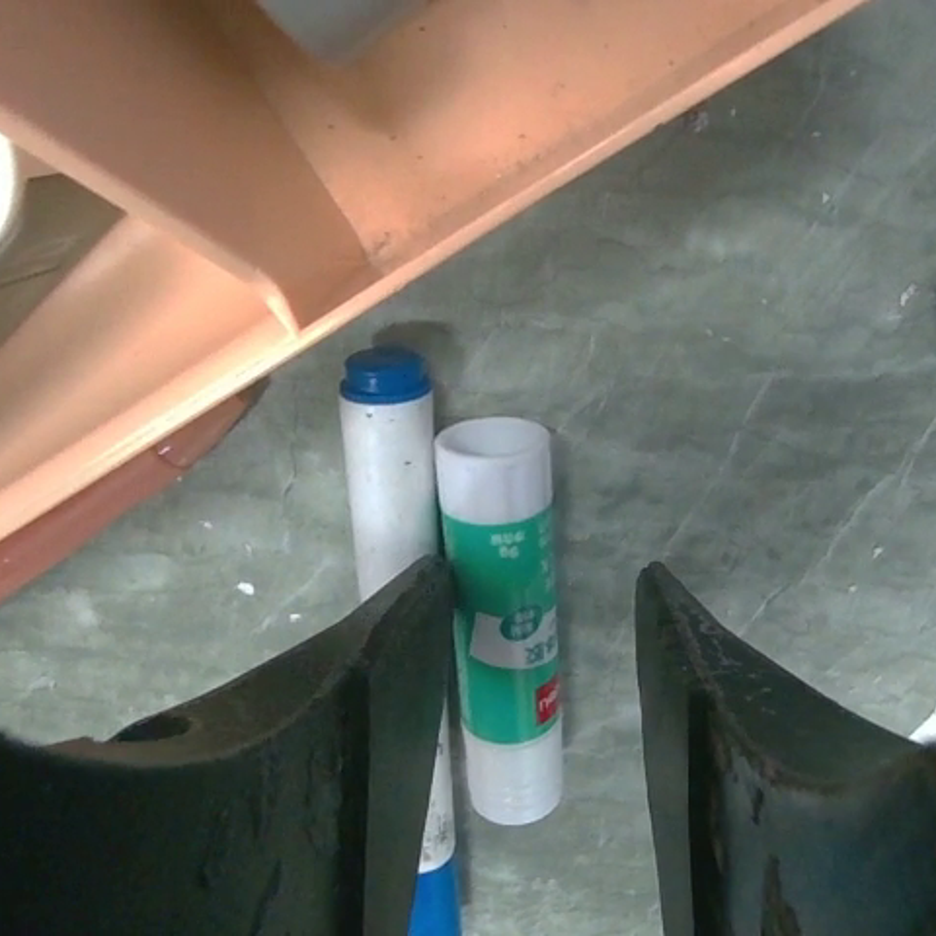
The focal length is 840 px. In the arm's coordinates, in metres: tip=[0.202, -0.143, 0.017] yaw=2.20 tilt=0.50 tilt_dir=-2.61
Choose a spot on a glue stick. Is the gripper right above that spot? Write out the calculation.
Glue stick: pixel (504, 607)
Where the gripper would land: (542, 571)
Offset right in the image ≈ -0.007 m
Offset up in the image ≈ -0.004 m
Image right, in the arm's axes = (cos(yaw), sin(yaw)) = (cos(2.20), sin(2.20)) = (-0.589, 0.808)
Image up, in the arm's axes = (-sin(yaw), cos(yaw)) = (-0.808, -0.589)
Move = offset right × image right + offset up × image up = -0.007 × (-0.589, 0.808) + (-0.004) × (-0.808, -0.589) = (0.007, -0.003) m
Target = tip + move = (0.202, -0.143) + (0.007, -0.003) = (0.209, -0.146) m
Length of the move = √(0.007² + (-0.003)²) = 0.008 m
Lined up (within 0.02 m)? 0.008 < 0.02, so yes
